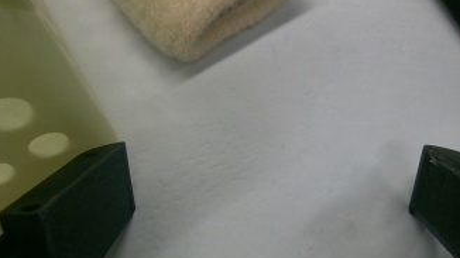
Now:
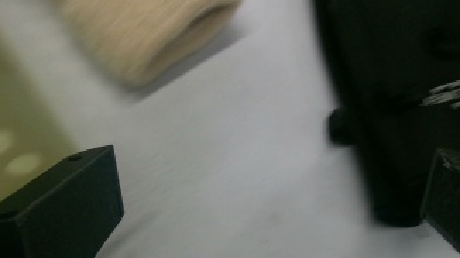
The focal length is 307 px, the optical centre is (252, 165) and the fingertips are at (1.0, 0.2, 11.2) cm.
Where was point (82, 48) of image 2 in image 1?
[126, 18]
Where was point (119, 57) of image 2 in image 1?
[165, 26]
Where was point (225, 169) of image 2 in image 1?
[288, 164]
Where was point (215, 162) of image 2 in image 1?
[275, 155]
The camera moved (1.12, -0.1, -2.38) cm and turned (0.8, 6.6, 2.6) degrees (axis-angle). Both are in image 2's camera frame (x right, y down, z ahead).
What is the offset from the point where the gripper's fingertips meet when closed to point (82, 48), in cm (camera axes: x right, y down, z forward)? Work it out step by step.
Same point in image 1: (126, 18)
Lens distortion: small
With the camera's turn undone = (126, 18) rotated by (-0.8, -6.6, -2.6) degrees = (76, 22)
Parallax in y = 22 - 48 = -26 px
Pixels from centre = 22 - 165 = -143 px
Depth = (focal length * move down - pixels from centre * move ahead) / parallax = (307 * (-0.1) - (-143) * (-2.38)) / (-26) = (-30.7 - 340.34) / (-26) = -371.04 / (-26) = 14.3 cm
Right of the camera = (x - centre x) * depth / focal length = (82 - 252) * 14.3 / 307 = -7.9 cm
Down from the camera = (y - centre y) * depth / focal length = (48 - 165) * 14.3 / 307 = -5.4 cm
Offset = (right, down, depth) - fingertips = (-7.9, -5.4, 14.3) - (1.0, 0.2, 11.2) = (-8.9, -5.6, 3.1) cm
Between the fingers? no
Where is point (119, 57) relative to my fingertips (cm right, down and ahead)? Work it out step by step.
Same point in image 1: (165, 26)
Lens distortion: small
With the camera's turn undone = (165, 26) rotated by (-0.8, -6.6, -2.6) degrees = (120, 30)
Parallax in y = 30 - 57 = -27 px
Pixels from centre = 30 - 165 = -135 px
Depth = (focal length * move down - pixels from centre * move ahead) / parallax = (307 * (-0.1) - (-135) * (-2.38)) / (-27) = (-30.7 - 321.3) / (-27) = -352 / (-27) = 13.0 cm
Right of the camera = (x - centre x) * depth / focal length = (119 - 252) * 13.0 / 307 = -5.6 cm
Down from the camera = (y - centre y) * depth / focal length = (57 - 165) * 13.0 / 307 = -4.6 cm
Offset = (right, down, depth) - fingertips = (-5.6, -4.6, 13.0) - (1.0, 0.2, 11.2) = (-6.6, -4.8, 1.8) cm
Between the fingers? no
